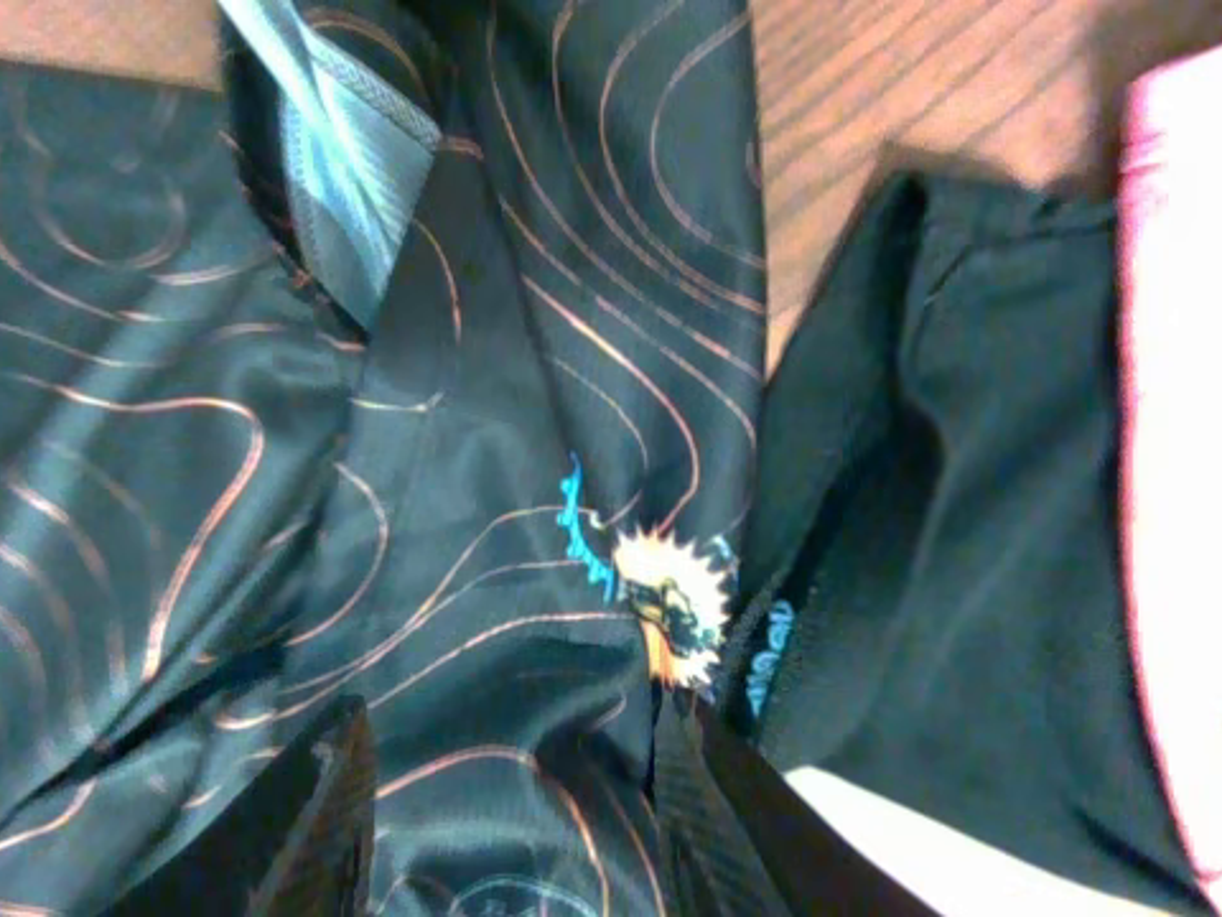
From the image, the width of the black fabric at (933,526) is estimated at 89 mm.
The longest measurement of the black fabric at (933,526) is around 162 mm.
